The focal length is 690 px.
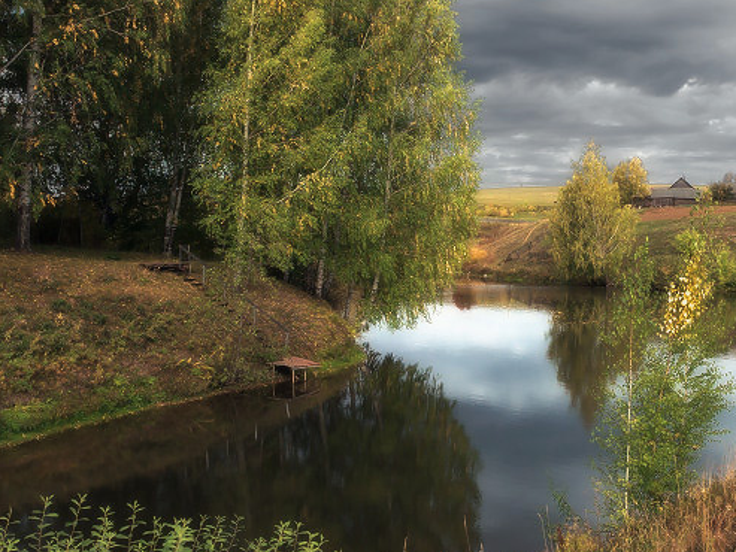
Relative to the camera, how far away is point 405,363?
3041cm

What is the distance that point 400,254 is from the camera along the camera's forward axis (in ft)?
96.0

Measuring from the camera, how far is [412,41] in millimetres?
28676

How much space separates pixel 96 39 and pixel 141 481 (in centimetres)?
1626

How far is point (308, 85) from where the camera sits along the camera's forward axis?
25583mm

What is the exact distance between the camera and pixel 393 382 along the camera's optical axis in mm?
26498

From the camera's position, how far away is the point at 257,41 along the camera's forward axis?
26.6 m

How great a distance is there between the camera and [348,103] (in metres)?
28.3

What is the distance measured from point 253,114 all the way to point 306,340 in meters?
8.84

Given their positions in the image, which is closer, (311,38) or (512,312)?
(311,38)

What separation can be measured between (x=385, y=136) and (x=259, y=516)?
18226 mm

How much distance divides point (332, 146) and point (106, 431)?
40.7 feet

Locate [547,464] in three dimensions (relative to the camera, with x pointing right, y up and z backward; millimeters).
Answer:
(4698, -4875, -17340)

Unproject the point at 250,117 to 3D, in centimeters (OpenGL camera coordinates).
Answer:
(-411, 583, -2607)

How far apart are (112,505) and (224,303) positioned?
12422mm

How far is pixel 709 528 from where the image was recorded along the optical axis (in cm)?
711

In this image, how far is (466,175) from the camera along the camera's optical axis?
92.5ft

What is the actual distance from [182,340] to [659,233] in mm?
59866

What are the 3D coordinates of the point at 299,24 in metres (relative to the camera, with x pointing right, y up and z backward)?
(-2.42, 9.58, -26.84)

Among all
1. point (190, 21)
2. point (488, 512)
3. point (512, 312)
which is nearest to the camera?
point (488, 512)

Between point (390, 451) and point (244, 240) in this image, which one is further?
point (244, 240)

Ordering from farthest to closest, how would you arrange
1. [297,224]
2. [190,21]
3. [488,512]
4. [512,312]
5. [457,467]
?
[512,312]
[190,21]
[297,224]
[457,467]
[488,512]

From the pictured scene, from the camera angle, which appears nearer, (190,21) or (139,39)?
(139,39)
